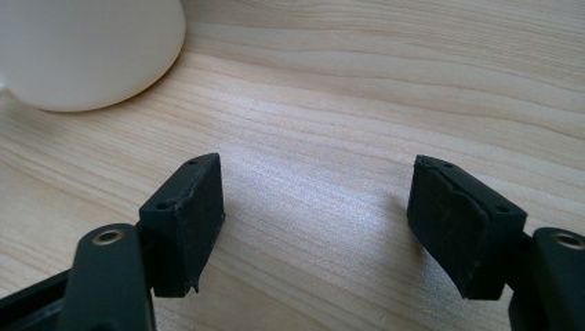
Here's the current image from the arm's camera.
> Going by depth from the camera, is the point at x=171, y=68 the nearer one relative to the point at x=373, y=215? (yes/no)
No.
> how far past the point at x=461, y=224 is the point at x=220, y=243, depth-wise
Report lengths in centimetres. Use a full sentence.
The distance from the camera to the point at x=220, y=243 exceeds that to the point at x=461, y=224 by 3.3 centimetres.
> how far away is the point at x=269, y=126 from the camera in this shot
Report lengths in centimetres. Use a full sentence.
The point at x=269, y=126 lies at roughly 12.4 centimetres from the camera.
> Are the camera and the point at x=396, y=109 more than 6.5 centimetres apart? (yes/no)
Yes.
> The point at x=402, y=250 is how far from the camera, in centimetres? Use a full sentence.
The image puts the point at x=402, y=250 at a depth of 10.0 centimetres.
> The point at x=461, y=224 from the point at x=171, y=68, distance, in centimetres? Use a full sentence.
Between the point at x=461, y=224 and the point at x=171, y=68, the distance is 13.2 centimetres.
